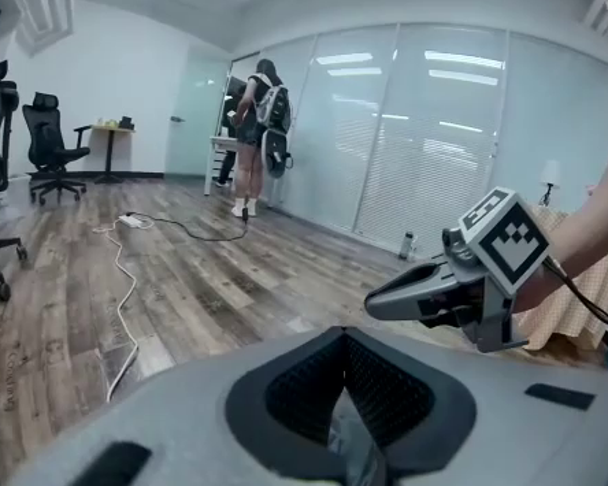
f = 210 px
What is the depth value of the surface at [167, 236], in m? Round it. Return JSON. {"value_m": 1.33}
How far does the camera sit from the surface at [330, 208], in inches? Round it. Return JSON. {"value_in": 89}
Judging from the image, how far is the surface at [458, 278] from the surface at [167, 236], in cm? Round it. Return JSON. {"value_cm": 159}
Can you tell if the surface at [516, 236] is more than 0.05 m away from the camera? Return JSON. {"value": true}
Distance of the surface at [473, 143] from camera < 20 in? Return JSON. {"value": false}
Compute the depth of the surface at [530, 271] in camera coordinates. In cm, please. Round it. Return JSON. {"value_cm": 12}
